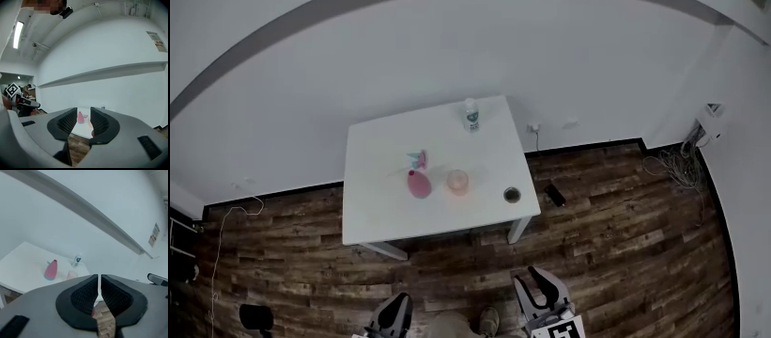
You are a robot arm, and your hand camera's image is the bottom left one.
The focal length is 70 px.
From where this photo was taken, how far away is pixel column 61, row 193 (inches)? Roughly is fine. 27 inches.
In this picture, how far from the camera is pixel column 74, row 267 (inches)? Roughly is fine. Somewhere near 34 inches.
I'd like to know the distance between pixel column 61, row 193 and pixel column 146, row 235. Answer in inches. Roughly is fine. It comes to 65 inches.
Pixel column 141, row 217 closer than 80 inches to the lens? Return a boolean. True
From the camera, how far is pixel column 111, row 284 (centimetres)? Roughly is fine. I'd estimate 8 centimetres.
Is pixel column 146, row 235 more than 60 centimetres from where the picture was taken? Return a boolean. True
